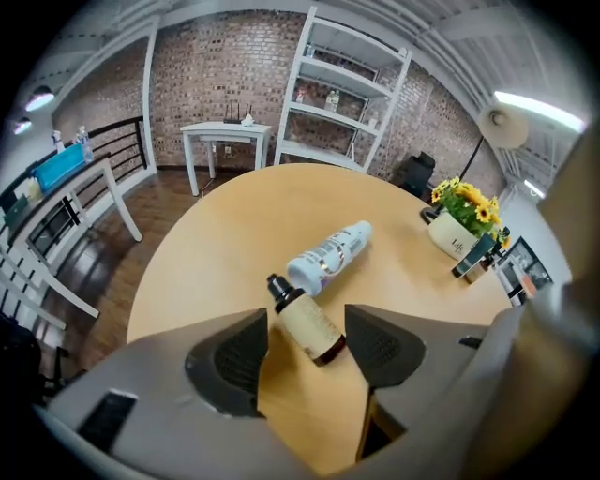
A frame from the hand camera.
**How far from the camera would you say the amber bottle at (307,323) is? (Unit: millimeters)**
about 90 millimeters

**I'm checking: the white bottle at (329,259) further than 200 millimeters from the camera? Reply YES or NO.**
NO

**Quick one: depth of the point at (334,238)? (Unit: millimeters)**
about 152 millimeters

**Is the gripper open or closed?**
It is open.

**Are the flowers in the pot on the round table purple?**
No, they are yellow.

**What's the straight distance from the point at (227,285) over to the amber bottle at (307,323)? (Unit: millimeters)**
about 86 millimeters

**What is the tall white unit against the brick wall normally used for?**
Storing or displaying items.

